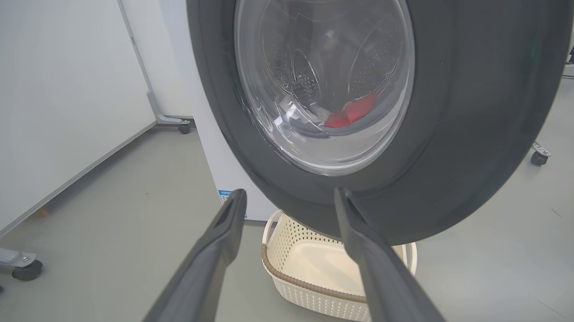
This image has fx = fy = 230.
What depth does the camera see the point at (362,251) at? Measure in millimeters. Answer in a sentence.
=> From the lens, the point at (362,251) is about 77 millimeters away.
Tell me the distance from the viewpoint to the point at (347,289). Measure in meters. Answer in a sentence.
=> The point at (347,289) has a depth from the camera of 0.507 meters.
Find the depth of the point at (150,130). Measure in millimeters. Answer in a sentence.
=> The point at (150,130) sits 1348 millimeters from the camera.
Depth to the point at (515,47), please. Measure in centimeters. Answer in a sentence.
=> Seen from the camera, the point at (515,47) lies at a depth of 13.8 centimeters.
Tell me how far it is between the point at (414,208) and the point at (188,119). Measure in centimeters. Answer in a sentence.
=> Taking depth into account, the point at (414,208) and the point at (188,119) are 129.0 centimeters apart.
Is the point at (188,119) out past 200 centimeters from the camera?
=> no
